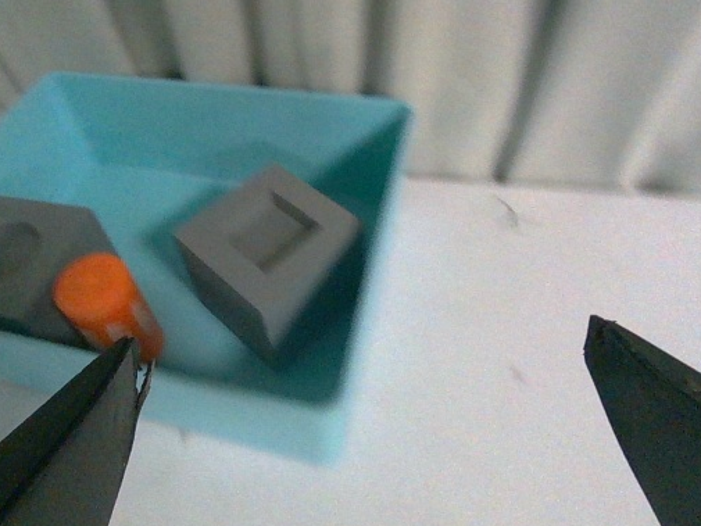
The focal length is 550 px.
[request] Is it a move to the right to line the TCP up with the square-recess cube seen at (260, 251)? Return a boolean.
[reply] False
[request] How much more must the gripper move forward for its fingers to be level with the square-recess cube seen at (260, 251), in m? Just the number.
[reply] 0.218
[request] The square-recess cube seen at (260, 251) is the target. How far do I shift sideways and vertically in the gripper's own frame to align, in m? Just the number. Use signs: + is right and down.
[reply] [-0.032, 0.125]
